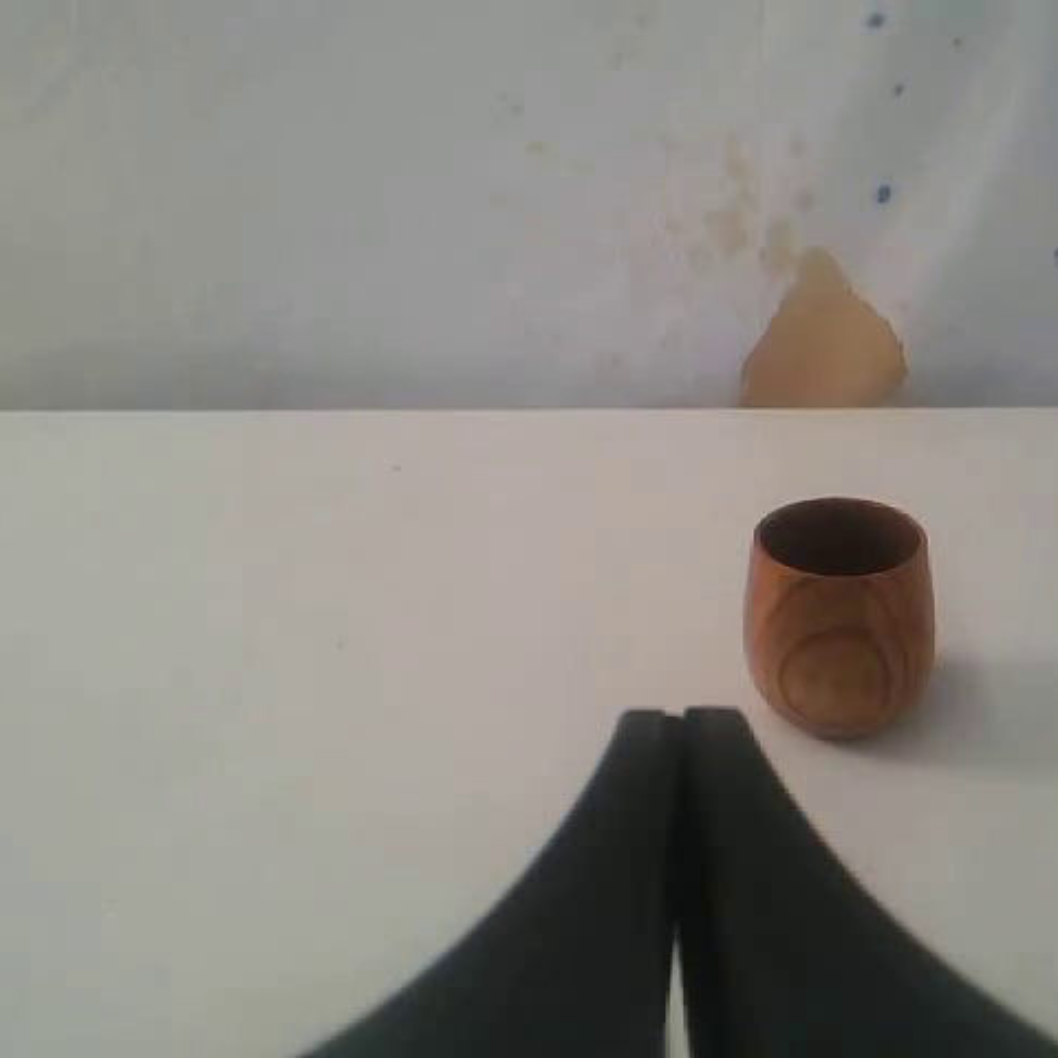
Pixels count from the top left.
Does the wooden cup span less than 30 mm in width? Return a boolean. false
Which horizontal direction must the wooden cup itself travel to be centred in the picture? left
